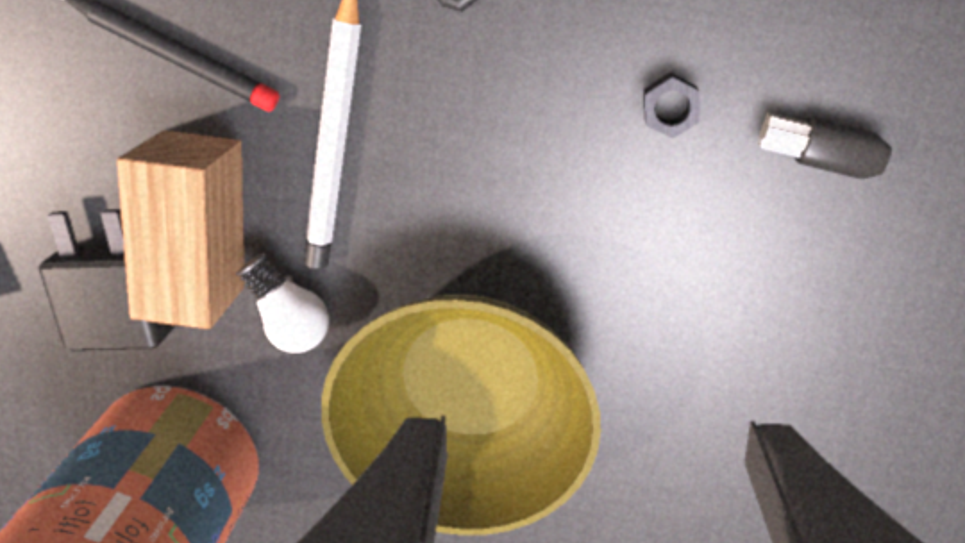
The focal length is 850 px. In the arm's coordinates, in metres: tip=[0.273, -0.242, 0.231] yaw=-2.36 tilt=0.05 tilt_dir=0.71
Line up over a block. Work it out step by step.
Block: pixel (183, 227)
Spot straight below the gripper: (586, 100)
Offset right in the picture ~ -0.143 m
Offset up in the picture ~ -0.040 m
Picture right, in the arm's axes = (cos(yaw), sin(yaw)) = (cos(-2.36), sin(-2.36)) = (-0.710, -0.704)
Picture up, in the arm's axes = (-sin(yaw), cos(yaw)) = (0.704, -0.710)
Move = offset right * picture right + offset up * picture up = -0.143 * (-0.710, -0.704) + (-0.040) * (0.704, -0.710) = (0.073, 0.129) m
Target = tip + move = (0.273, -0.242) + (0.073, 0.129) = (0.346, -0.113) m
Length of the move = sqrt(0.073**2 + 0.129**2) = 0.148 m
Lined up before moving (within 0.02 m)? 0.148 >= 0.02, so no
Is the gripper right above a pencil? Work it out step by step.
Pencil: pixel (333, 129)
Spot straight below the gripper: (586, 100)
Offset right in the picture ~ -0.093 m
Offset up in the picture ~ -0.010 m
Picture right, in the arm's axes = (cos(yaw), sin(yaw)) = (cos(-2.36), sin(-2.36)) = (-0.710, -0.704)
Picture up, in the arm's axes = (-sin(yaw), cos(yaw)) = (0.704, -0.710)
Move = offset right * picture right + offset up * picture up = -0.093 * (-0.710, -0.704) + (-0.010) * (0.704, -0.710) = (0.059, 0.073) m
Target = tip + move = (0.273, -0.242) + (0.059, 0.073) = (0.332, -0.169) m
Length of the move = sqrt(0.059**2 + 0.073**2) = 0.094 m
Lined up (within 0.02 m)? 0.094 >= 0.02, so no
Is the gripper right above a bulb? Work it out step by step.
Bulb: pixel (285, 306)
Spot straight below the gripper: (586, 100)
Offset right in the picture ~ -0.115 m
Offset up in the picture ~ -0.079 m
Picture right, in the arm's axes = (cos(yaw), sin(yaw)) = (cos(-2.36), sin(-2.36)) = (-0.710, -0.704)
Picture up, in the arm's axes = (-sin(yaw), cos(yaw)) = (0.704, -0.710)
Move = offset right * picture right + offset up * picture up = -0.115 * (-0.710, -0.704) + (-0.079) * (0.704, -0.710) = (0.026, 0.137) m
Target = tip + move = (0.273, -0.242) + (0.026, 0.137) = (0.299, -0.105) m
Length of the move = sqrt(0.026**2 + 0.137**2) = 0.139 m
Lined up (within 0.02 m)? 0.139 >= 0.02, so no
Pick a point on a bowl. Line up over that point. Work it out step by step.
Bowl: pixel (485, 397)
Spot straight below the gripper: (586, 100)
Offset right in the picture ~ -0.038 m
Offset up in the picture ~ -0.130 m
Picture right, in the arm's axes = (cos(yaw), sin(yaw)) = (cos(-2.36), sin(-2.36)) = (-0.710, -0.704)
Picture up, in the arm's axes = (-sin(yaw), cos(yaw)) = (0.704, -0.710)
Move = offset right * picture right + offset up * picture up = -0.038 * (-0.710, -0.704) + (-0.130) * (0.704, -0.710) = (-0.065, 0.119) m
Target = tip + move = (0.273, -0.242) + (-0.065, 0.119) = (0.208, -0.123) m
Length of the move = sqrt((-0.065)**2 + 0.119**2) = 0.136 m
Lined up before moving (within 0.02 m)? 0.136 >= 0.02, so no
